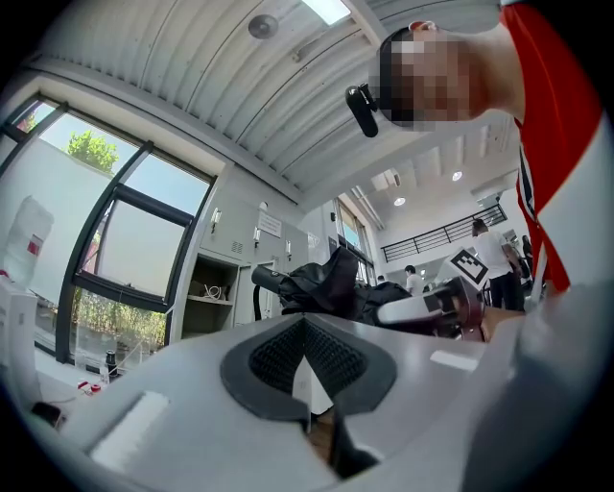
[request] The open locker — depth in centimetres? Tell me briefly.
[reply] That's 70.9 cm.
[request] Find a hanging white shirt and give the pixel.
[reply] This image doesn't seem to have a hanging white shirt in it.
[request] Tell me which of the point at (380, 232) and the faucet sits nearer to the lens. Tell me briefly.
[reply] I can't tell, because I don't see any faucet.
